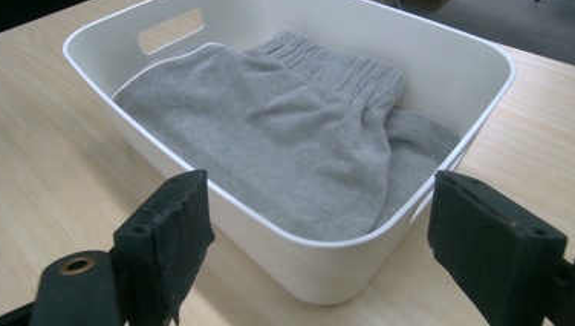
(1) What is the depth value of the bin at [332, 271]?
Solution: 0.152 metres
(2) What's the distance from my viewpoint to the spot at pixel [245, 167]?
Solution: 0.258 metres
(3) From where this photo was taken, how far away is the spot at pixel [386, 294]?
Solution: 0.209 metres
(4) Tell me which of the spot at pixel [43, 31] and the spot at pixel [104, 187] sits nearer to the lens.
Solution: The spot at pixel [104, 187]
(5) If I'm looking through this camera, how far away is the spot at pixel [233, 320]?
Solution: 0.202 metres
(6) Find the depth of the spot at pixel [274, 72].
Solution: 0.282 metres
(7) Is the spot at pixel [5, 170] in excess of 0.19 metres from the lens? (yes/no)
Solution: Yes
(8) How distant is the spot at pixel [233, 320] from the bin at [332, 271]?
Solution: 0.088 metres
